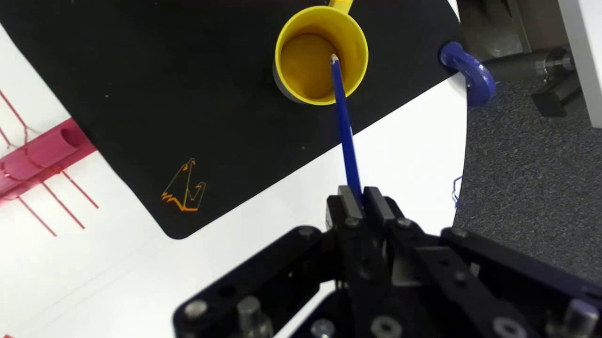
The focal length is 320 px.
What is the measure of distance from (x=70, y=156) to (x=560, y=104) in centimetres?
62.8

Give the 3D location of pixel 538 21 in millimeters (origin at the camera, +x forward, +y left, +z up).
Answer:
(643, -483, 294)

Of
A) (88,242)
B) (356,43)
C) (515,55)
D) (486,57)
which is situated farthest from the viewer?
(486,57)

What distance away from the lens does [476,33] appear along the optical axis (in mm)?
795

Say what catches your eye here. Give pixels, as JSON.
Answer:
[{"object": "blue pencil", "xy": [345, 131]}]

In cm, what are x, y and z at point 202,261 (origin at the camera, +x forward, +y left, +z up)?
(41.2, 11.9, -11.9)

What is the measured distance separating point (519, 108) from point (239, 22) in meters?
1.22

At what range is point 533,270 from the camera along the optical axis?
0.10 metres

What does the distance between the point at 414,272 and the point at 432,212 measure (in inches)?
14.04

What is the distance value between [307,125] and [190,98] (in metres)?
0.14

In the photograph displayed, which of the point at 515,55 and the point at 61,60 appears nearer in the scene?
the point at 61,60

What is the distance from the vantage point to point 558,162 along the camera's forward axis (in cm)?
124.5

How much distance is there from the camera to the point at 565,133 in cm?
122.4

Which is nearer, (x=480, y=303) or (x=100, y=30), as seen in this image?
(x=480, y=303)

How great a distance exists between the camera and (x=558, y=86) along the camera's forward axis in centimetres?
44.5

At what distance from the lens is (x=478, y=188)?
123.3 cm

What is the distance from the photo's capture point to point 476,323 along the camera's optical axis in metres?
0.07

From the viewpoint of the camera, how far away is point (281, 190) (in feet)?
1.32
